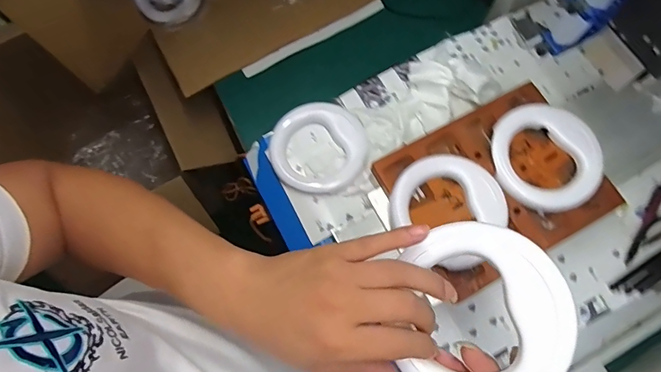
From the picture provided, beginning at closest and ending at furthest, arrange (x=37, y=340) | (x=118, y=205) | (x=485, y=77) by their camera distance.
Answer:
(x=37, y=340) < (x=118, y=205) < (x=485, y=77)

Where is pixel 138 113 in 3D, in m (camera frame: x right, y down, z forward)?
(-0.546, -0.207, 1.205)

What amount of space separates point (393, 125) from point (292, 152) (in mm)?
145

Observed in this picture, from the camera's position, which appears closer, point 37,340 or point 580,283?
point 37,340

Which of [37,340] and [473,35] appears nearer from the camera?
[37,340]

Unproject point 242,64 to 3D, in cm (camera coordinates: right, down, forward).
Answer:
(-18.0, -24.8, 86.6)

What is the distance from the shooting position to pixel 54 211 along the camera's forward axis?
14.20 inches

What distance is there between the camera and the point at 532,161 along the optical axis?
20.51 inches

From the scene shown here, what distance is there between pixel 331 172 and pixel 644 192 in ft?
1.373

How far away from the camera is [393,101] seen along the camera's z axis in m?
0.619

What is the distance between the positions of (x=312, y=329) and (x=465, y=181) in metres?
0.291

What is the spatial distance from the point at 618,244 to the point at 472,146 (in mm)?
234

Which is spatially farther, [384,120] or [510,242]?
[384,120]

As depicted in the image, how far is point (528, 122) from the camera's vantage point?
20.63 inches

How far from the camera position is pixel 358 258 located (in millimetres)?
301

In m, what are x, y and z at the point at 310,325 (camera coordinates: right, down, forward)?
(-0.013, 0.095, 0.288)

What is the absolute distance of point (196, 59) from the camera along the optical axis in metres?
0.861

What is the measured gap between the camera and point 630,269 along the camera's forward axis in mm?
530

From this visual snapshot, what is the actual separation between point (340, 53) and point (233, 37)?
217 mm

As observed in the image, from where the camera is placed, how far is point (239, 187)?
3.235 ft

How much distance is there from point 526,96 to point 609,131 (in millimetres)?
132

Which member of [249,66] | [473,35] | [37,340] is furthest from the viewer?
[249,66]

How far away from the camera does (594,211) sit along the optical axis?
50.5cm
